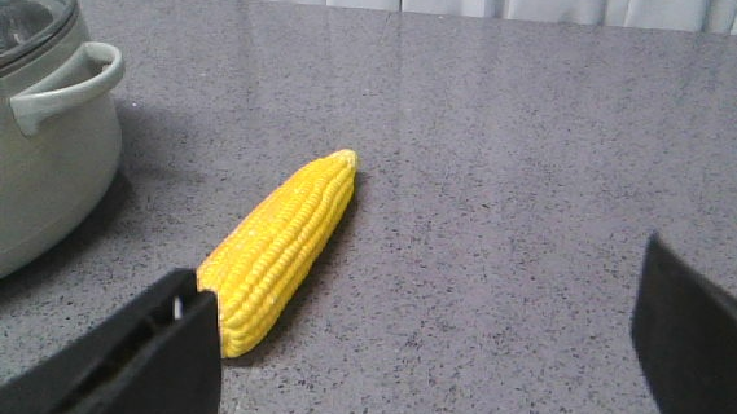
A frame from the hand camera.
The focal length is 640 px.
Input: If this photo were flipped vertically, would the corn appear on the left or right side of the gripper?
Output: Left
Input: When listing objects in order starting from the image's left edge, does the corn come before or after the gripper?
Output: Before
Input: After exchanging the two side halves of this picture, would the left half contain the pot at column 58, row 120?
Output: No
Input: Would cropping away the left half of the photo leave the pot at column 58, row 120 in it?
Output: No
